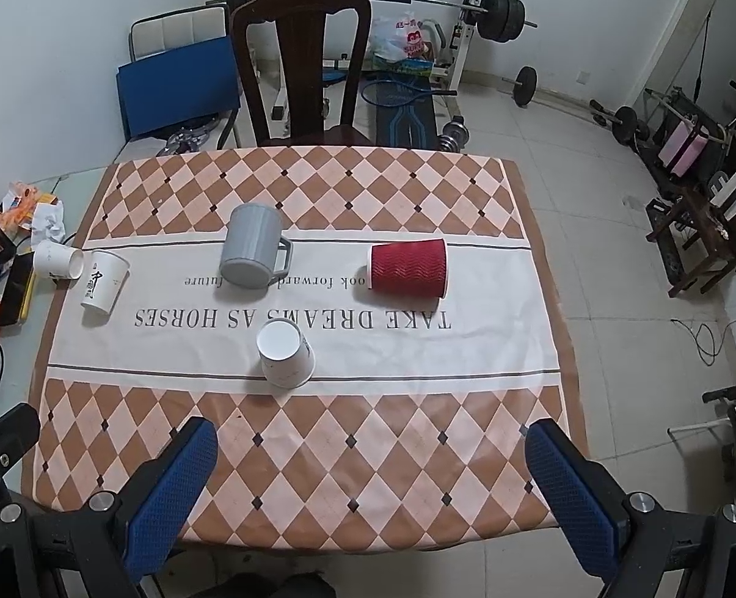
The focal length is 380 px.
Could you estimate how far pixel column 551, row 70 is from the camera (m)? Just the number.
2.06
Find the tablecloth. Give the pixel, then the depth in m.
column 313, row 437, 0.45 m
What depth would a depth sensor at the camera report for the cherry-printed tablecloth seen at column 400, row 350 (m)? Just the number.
not in this picture
